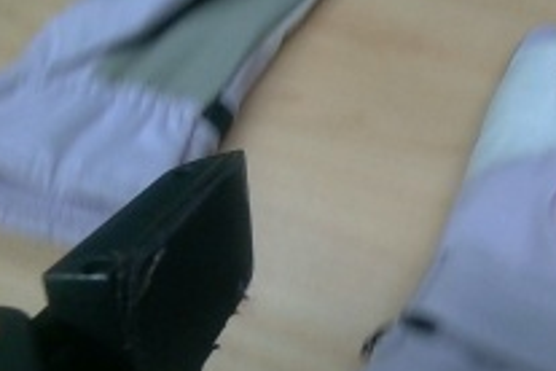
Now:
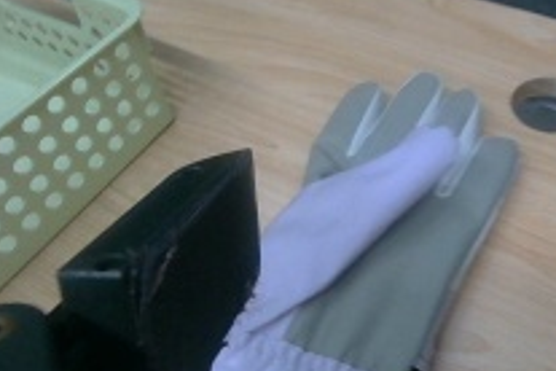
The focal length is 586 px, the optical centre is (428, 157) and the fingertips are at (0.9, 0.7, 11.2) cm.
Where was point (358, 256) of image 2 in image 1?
[167, 15]
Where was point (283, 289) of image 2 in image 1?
[88, 37]
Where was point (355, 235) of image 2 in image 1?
out of view
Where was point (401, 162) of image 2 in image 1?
out of view
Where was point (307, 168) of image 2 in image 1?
out of view
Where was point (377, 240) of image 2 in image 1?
[188, 4]
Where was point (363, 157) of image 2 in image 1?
out of view
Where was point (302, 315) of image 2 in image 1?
[108, 62]
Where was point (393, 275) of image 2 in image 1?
[204, 34]
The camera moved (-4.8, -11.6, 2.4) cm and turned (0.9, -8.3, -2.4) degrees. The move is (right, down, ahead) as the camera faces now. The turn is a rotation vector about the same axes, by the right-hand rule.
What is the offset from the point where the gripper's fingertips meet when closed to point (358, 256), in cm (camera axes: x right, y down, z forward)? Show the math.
Match in image 1: (167, 15)
Lens distortion: small
With the camera's turn undone = (167, 15) rotated by (-0.9, 8.3, 2.4) degrees = (269, 23)
Parallax in y = 23 − 256 = -233 px
Pixels from centre = 23 − 157 = -134 px
Depth = (focal length × move down − pixels from centre × move ahead) / parallax = (586 × (-11.6) − (-134) × 2.4) / (-233) = (-6797.6 − (-321.6)) / (-233) = -6476 / (-233) = 27.8 cm
Right of the camera = (x − centre x) × depth / focal length = (358 − 428) × 27.8 / 586 = -3.3 cm
Down from the camera = (y − centre y) × depth / focal length = (256 − 157) × 27.8 / 586 = 4.7 cm
Offset = (right, down, depth) − fingertips = (-3.3, 4.7, 27.8) − (0.9, 0.7, 11.2) = (-4.2, 4.0, 16.6) cm
Between the fingers? no
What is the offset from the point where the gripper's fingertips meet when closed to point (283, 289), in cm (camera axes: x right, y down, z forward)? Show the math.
Match in image 1: (88, 37)
Lens distortion: small
With the camera's turn undone = (88, 37) rotated by (-0.9, 8.3, 2.4) degrees = (199, 43)
Parallax in y = 43 − 289 = -246 px
Pixels from centre = 43 − 157 = -114 px
Depth = (focal length × move down − pixels from centre × move ahead) / parallax = (586 × (-11.6) − (-114) × 2.4) / (-246) = (-6797.6 − (-273.6)) / (-246) = -6524 / (-246) = 26.5 cm
Right of the camera = (x − centre x) × depth / focal length = (283 − 428) × 26.5 / 586 = -6.6 cm
Down from the camera = (y − centre y) × depth / focal length = (289 − 157) × 26.5 / 586 = 6.0 cm
Offset = (right, down, depth) − fingertips = (-6.6, 6.0, 26.5) − (0.9, 0.7, 11.2) = (-7.5, 5.3, 15.3) cm
Between the fingers? no
